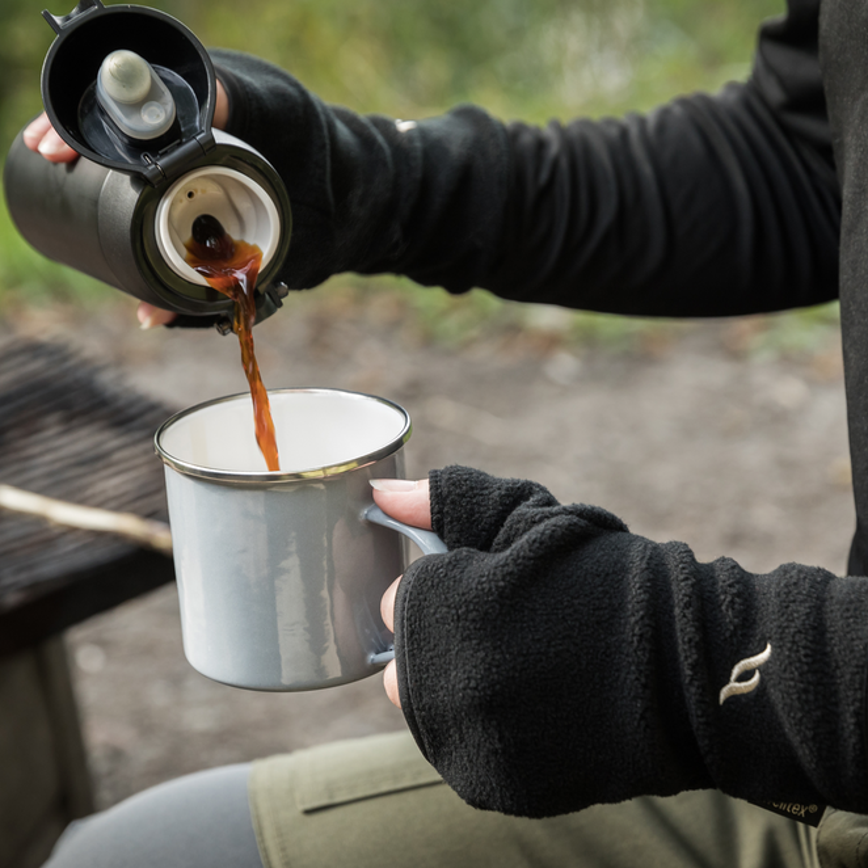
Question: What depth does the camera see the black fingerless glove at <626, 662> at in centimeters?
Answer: Estimated at 59.5 cm.

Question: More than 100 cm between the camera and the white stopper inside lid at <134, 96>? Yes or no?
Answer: no

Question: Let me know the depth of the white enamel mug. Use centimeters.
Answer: Roughly 63.5 cm from the viewpoint.

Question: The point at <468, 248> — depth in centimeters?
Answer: Somewhere near 80.3 cm.

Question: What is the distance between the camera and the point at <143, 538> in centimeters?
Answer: About 89.9 cm from the camera.

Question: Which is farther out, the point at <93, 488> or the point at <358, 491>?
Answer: The point at <93, 488> is the farther one.

